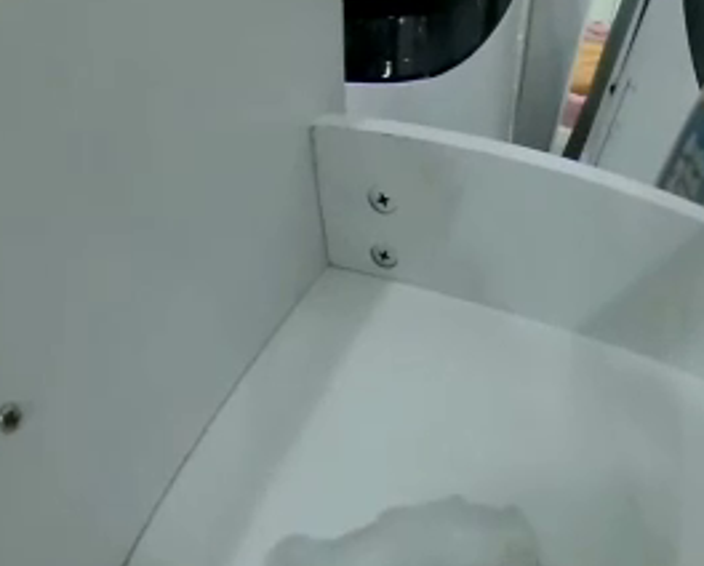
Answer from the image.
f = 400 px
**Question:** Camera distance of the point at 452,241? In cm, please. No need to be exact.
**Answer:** 20 centimetres

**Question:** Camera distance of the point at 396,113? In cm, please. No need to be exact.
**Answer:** 50 centimetres

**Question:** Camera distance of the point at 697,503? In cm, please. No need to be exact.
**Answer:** 11 centimetres

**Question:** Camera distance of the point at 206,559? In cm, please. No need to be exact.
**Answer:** 13 centimetres

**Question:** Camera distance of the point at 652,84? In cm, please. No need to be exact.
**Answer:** 45 centimetres

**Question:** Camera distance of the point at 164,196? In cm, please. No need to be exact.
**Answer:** 13 centimetres

